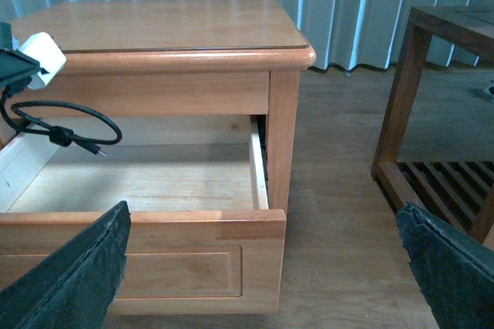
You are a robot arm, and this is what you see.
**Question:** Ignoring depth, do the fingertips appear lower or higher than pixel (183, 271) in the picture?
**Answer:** In the picture, the fingertips appear higher than pixel (183, 271).

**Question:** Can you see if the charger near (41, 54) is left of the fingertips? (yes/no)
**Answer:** Yes

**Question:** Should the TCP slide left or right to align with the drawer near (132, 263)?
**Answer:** Left.

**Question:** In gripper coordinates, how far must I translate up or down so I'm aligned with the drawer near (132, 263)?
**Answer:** It's 188mm down.

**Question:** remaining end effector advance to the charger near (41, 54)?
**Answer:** Looks like 228mm.

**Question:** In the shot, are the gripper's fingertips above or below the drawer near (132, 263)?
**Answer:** In the shot, the gripper's fingertips are above the drawer near (132, 263).

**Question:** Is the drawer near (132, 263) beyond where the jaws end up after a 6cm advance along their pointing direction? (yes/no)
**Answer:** Yes

